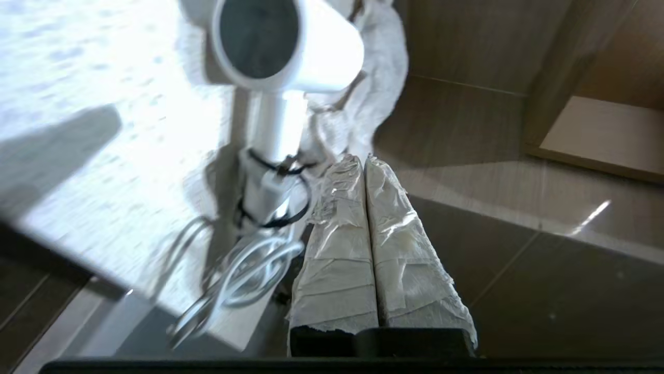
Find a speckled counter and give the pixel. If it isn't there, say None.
(78, 103)
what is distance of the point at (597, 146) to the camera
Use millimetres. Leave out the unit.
490
